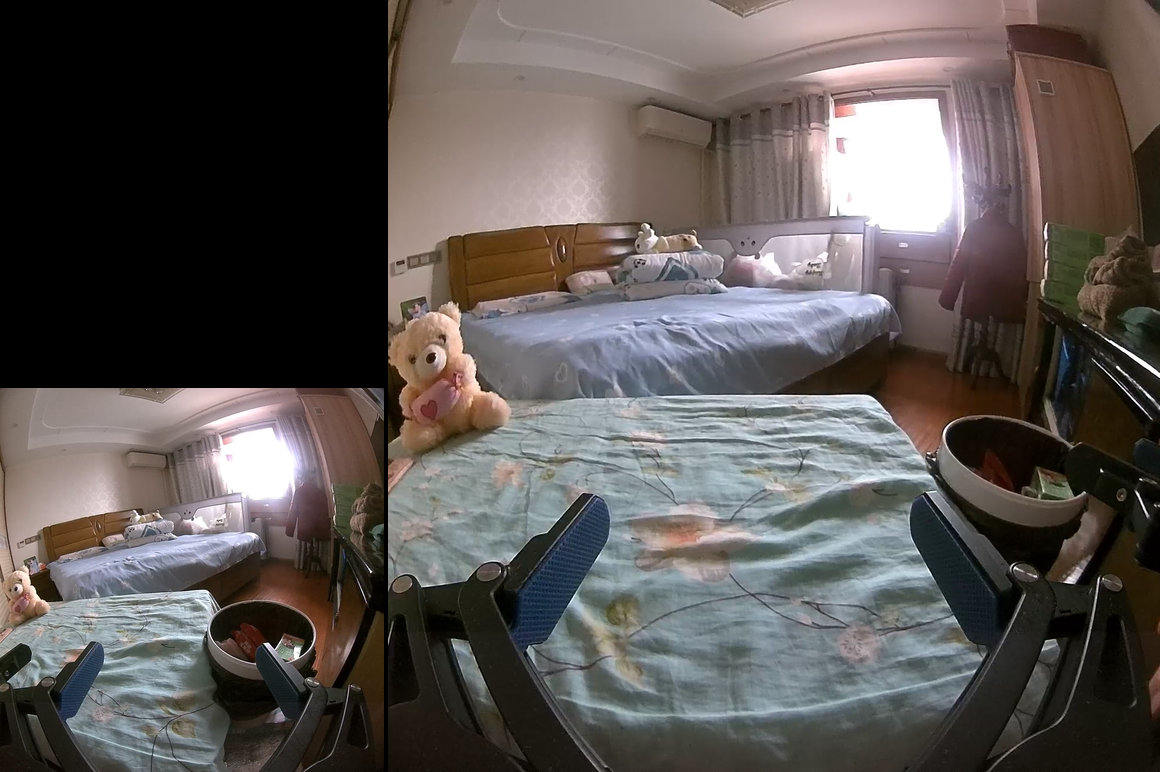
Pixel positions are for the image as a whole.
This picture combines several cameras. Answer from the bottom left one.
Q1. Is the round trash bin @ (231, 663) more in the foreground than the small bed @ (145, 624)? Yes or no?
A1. yes

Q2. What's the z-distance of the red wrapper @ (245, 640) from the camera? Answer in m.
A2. 0.313

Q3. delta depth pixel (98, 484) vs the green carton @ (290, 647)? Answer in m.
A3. 2.135

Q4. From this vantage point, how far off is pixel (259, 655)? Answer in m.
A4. 0.098

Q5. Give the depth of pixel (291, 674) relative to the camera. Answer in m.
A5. 0.068

